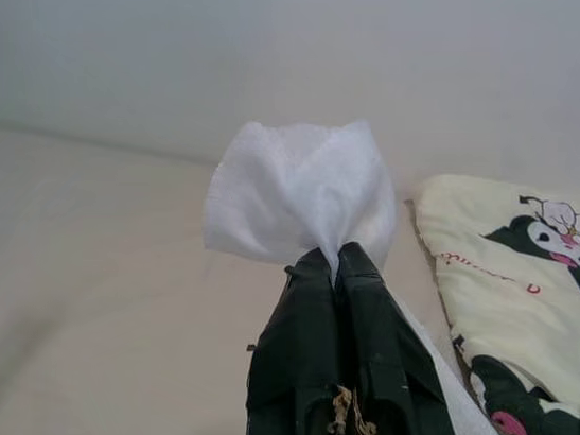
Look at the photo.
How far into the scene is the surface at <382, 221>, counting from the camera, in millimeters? The surface at <382, 221> is at a depth of 121 millimeters.
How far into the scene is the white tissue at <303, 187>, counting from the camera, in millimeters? The white tissue at <303, 187> is at a depth of 110 millimeters.
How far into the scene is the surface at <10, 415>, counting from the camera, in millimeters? The surface at <10, 415> is at a depth of 438 millimeters.
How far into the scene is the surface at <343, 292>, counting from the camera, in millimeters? The surface at <343, 292> is at a depth of 82 millimeters.
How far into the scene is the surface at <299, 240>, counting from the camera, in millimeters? The surface at <299, 240> is at a depth of 110 millimeters.
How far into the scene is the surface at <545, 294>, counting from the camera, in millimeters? The surface at <545, 294> is at a depth of 599 millimeters.
